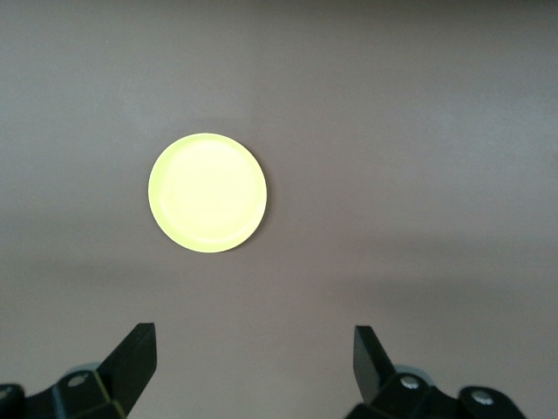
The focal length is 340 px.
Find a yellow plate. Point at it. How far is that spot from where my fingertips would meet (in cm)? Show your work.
Where the fingertips would meet: pixel (259, 333), depth: about 16.4 cm
Yellow plate: pixel (207, 191), depth: about 53.8 cm
Ahead = object depth - fingertip depth = 53.8 - 16.4 = 37.4 cm
Right of the fingertips: about -10.6 cm
Down from the fingertips: about -9.0 cm
Total distance = sqrt(ahead^2 + right^2 + down^2) = sqrt(37.4^2 + (-10.6)^2 + (-9.0)^2) = 39.9 cm
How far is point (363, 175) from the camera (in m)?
0.53
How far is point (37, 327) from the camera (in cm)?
58.5
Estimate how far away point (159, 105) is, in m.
0.53
